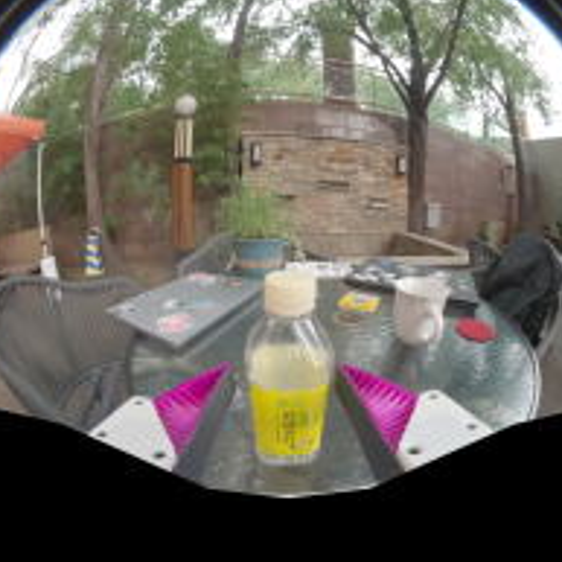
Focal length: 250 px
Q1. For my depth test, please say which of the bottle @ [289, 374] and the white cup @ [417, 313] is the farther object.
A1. the white cup

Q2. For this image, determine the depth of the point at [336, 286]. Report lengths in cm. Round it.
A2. approximately 66 centimeters

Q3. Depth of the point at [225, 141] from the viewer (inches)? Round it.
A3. approximately 96 inches

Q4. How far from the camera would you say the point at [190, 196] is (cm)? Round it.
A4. approximately 231 centimeters

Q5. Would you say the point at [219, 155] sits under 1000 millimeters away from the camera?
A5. nope

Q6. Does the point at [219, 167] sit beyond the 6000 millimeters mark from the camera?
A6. nope

